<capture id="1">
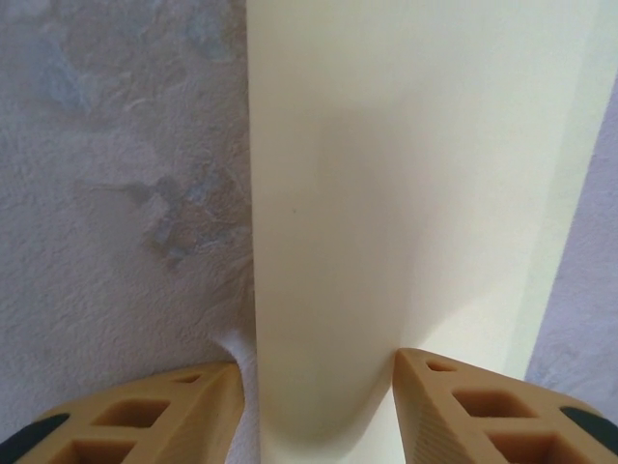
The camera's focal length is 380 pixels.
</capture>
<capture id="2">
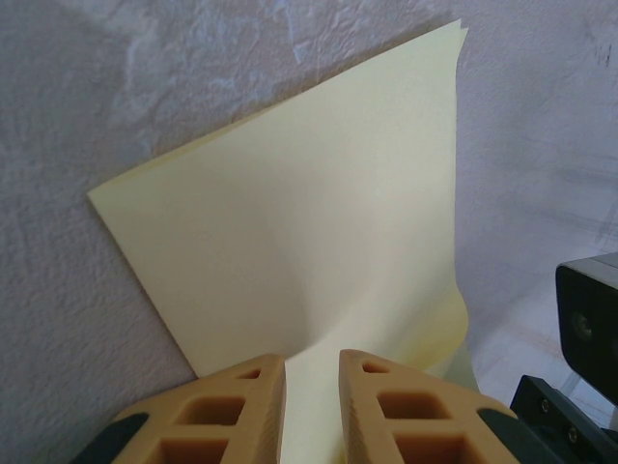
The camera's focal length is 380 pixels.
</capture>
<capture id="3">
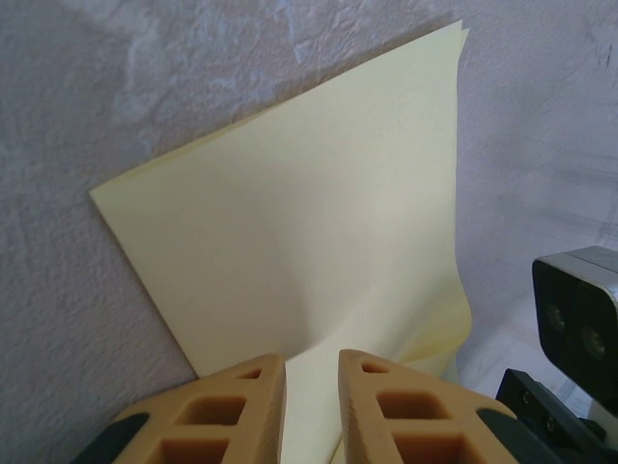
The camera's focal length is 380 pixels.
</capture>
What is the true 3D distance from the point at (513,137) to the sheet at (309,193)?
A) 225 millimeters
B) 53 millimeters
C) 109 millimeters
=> C) 109 millimeters
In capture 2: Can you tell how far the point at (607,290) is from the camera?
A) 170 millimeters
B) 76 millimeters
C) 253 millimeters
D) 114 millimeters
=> D) 114 millimeters
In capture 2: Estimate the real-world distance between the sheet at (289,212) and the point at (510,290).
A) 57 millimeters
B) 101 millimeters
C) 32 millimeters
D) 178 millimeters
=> D) 178 millimeters
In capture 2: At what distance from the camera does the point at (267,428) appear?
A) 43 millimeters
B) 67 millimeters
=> B) 67 millimeters
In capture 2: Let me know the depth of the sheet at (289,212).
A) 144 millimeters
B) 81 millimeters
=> B) 81 millimeters
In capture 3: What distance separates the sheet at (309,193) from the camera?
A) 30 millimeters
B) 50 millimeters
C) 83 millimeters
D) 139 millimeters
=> C) 83 millimeters
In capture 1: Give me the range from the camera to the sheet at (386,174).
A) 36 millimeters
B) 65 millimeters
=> B) 65 millimeters
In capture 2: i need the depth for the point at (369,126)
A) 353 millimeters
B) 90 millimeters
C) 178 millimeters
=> B) 90 millimeters
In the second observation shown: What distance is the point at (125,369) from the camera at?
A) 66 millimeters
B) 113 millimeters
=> A) 66 millimeters
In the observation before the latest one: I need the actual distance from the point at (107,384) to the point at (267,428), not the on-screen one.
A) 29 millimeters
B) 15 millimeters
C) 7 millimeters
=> A) 29 millimeters
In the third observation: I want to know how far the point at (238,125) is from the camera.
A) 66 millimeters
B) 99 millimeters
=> A) 66 millimeters
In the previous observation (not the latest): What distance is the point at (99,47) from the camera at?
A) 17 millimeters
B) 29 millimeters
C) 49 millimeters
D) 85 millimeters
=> C) 49 millimeters
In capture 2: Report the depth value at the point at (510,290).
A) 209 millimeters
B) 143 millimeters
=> A) 209 millimeters
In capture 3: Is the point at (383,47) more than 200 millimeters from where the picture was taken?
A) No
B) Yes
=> A) No
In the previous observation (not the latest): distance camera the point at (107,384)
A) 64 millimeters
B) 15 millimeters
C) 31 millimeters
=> A) 64 millimeters
